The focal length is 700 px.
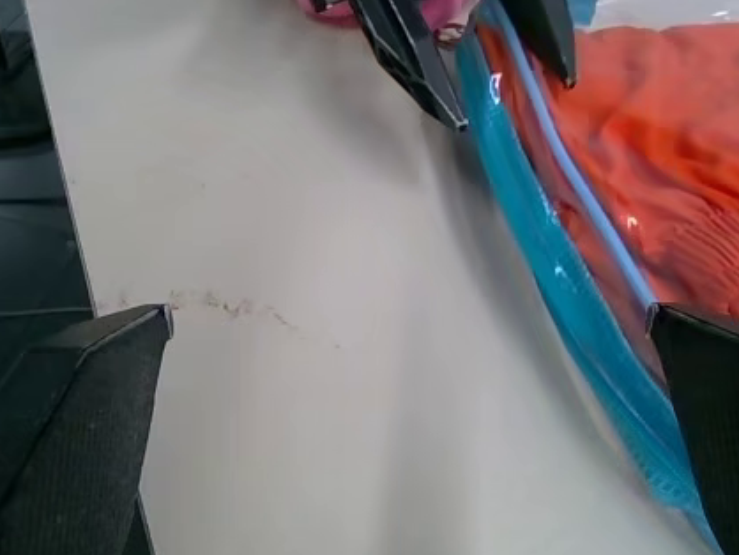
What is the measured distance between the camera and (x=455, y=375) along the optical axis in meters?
0.198

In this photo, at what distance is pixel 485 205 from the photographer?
0.791ft

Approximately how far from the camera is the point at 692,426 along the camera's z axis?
0.302 ft

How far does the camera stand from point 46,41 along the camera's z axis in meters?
0.285

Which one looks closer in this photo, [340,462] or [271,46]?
[340,462]

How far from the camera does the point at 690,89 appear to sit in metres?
0.254

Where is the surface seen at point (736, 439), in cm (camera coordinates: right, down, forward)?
(4.2, 1.9, 8.1)

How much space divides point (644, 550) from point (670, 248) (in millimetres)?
88

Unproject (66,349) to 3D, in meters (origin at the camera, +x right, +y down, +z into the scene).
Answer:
(-0.033, 0.008, 0.075)

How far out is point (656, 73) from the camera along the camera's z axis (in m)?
0.257

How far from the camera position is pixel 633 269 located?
19.9cm

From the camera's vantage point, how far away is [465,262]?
0.225 metres

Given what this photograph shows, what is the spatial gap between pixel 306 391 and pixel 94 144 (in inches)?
5.06

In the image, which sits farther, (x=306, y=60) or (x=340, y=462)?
(x=306, y=60)

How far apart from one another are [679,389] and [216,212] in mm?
169

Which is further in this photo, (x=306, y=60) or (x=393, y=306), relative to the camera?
(x=306, y=60)

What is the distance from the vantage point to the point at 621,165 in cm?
22.9

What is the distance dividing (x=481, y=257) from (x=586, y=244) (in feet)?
0.109

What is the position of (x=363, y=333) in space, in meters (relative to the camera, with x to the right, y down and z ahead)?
(-0.002, 0.016, 0.205)

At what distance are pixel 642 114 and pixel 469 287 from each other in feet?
0.290

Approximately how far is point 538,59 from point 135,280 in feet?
0.507
